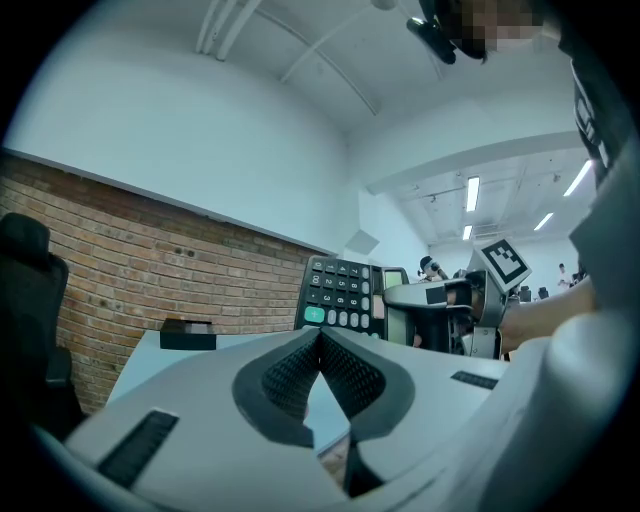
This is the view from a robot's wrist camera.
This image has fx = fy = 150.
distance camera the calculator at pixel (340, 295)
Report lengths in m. 0.190 m.
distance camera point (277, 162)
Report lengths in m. 0.943 m.
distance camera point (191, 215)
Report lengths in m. 0.669 m.
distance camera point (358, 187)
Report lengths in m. 1.287 m.
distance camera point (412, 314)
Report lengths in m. 0.186 m.
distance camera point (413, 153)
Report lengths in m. 1.040 m.
